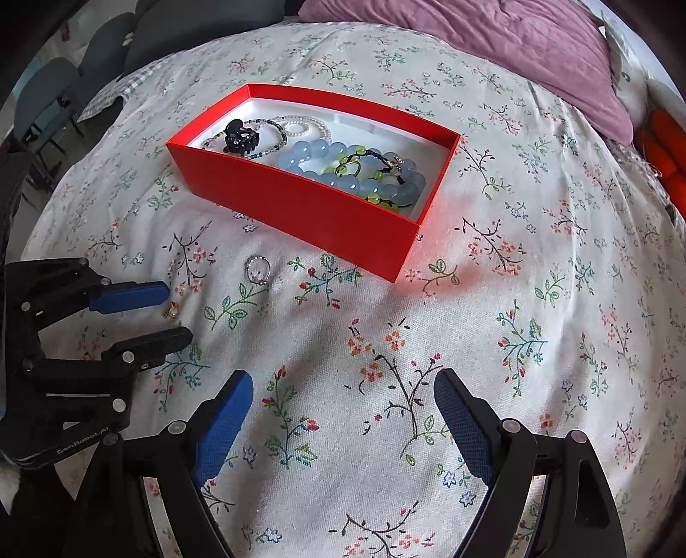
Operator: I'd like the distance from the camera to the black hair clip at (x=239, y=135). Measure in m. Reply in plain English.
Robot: About 0.137 metres from the camera.
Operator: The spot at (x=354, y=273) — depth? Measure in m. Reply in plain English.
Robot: 0.156 metres from the camera.
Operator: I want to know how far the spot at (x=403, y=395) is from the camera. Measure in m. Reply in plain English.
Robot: Looks like 0.129 metres.
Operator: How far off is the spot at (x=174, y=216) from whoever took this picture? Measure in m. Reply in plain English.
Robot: Roughly 0.170 metres.
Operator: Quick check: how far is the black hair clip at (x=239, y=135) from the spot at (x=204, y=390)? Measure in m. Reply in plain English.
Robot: Just about 0.159 metres.
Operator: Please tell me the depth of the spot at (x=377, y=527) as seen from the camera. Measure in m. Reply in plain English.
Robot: Roughly 0.098 metres from the viewpoint.
